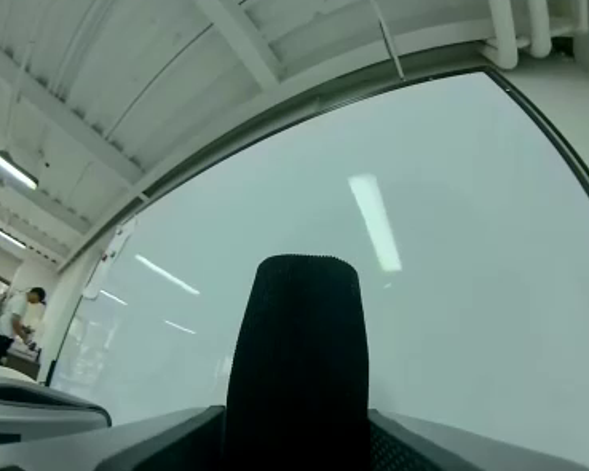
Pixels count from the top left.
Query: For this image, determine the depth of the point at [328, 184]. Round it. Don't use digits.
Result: twelve inches
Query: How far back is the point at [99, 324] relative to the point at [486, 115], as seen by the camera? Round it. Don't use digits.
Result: eight inches
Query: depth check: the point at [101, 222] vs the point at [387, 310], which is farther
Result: the point at [101, 222]
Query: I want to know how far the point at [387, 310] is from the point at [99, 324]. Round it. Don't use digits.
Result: twenty-four inches
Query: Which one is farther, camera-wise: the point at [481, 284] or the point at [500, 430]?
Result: the point at [481, 284]
